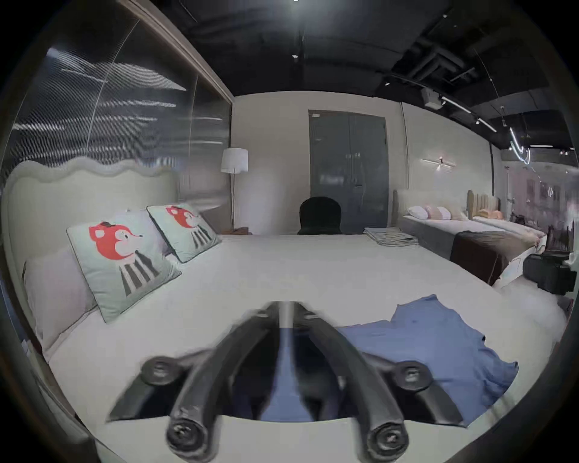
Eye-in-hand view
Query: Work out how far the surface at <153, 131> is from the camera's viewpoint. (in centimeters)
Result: Looks like 96.5 cm.
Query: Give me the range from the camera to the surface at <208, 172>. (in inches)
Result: Estimated at 80.1 in.
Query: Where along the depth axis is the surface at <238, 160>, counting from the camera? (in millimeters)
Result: 1991 mm.
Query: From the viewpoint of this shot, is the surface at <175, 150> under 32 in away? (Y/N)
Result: N.
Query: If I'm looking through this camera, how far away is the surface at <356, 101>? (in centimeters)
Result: Estimated at 235.6 cm.
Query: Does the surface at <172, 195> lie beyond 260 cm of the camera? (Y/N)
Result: N.
